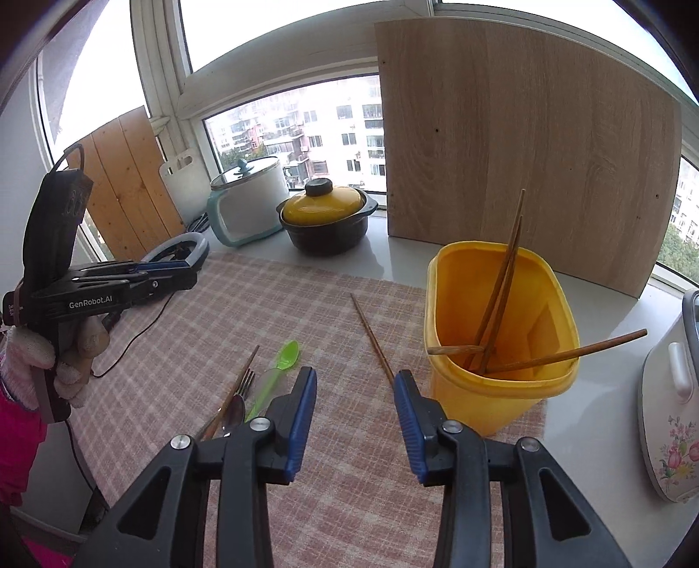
**Looking at this photo, what's the depth of the point at <352, 524> in inches? Just the number.**
7.5

**For this photo, is the point at <178, 210> or the point at <490, 418> closer to the camera?**
point at <490, 418>

**Find the depth of the point at <264, 458>. [inches] Just the number.**
2.6

**What's the 3D distance the point at <178, 210> to the point at <264, 458> in inches? Just the number.**
33.2

**How far off is the point at <306, 212> from whoever took this picture in inches? Just the number.**
17.0

**please estimate depth for the point at <455, 438>
[inches] Just the number.**
2.8

